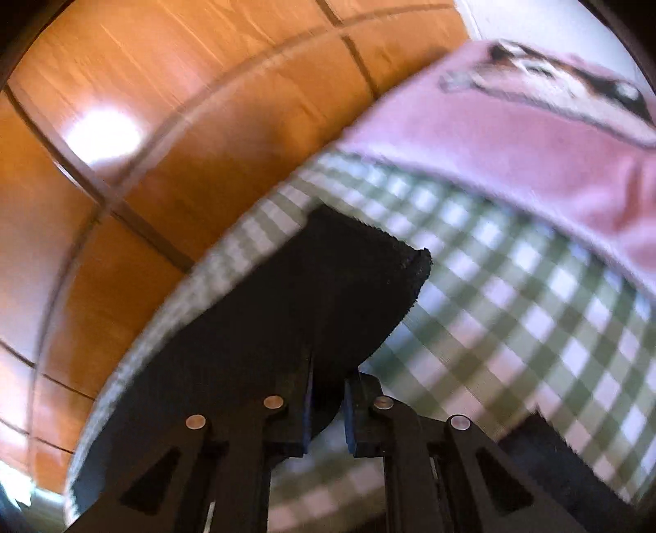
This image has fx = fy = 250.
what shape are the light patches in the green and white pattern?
They're small squares, slightly skewed by the camera angle.
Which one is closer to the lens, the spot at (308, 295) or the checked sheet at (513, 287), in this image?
The checked sheet.
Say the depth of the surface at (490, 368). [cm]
10.0 centimetres.
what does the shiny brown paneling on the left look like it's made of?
polished wood
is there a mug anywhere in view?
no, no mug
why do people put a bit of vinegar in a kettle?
It dissolves the limescale that builds up inside.
